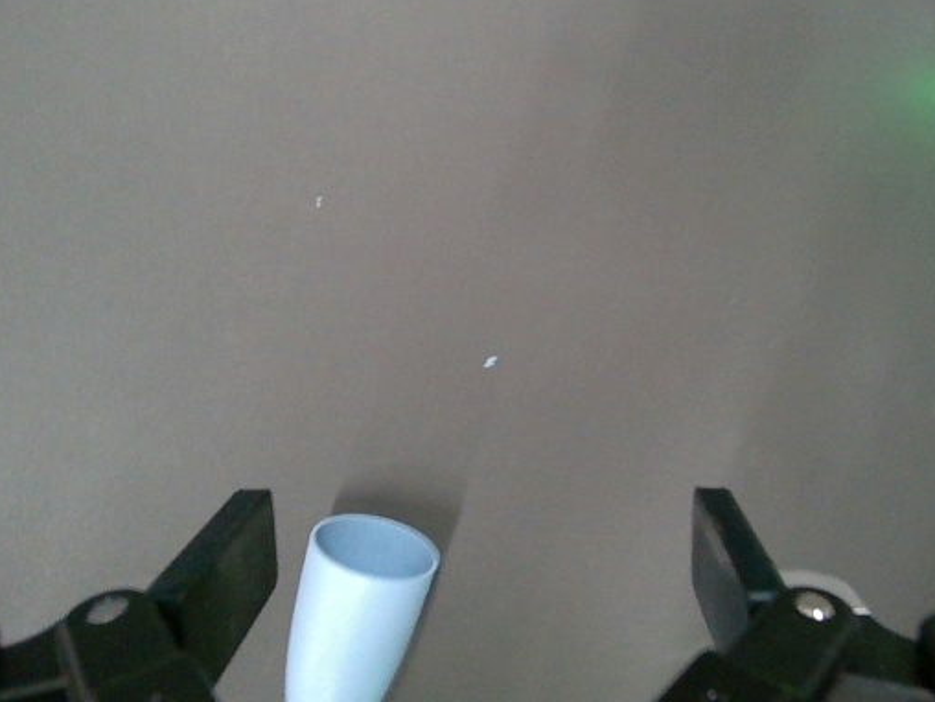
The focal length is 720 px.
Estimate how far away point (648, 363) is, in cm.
52.3
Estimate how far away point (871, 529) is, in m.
0.57
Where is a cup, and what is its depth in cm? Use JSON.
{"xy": [367, 596], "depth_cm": 39.9}
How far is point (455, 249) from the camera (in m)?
0.49
